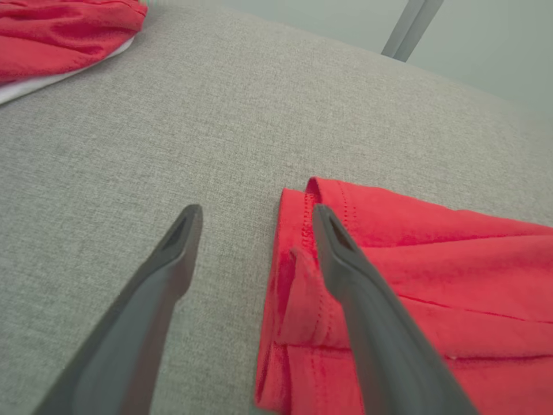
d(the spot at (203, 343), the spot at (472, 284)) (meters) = 0.136
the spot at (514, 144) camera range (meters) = 0.275
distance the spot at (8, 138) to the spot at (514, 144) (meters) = 0.390
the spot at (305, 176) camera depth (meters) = 0.175
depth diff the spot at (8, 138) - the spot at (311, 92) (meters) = -0.100
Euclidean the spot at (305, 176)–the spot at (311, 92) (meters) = 0.097
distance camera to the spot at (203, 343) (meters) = 0.113
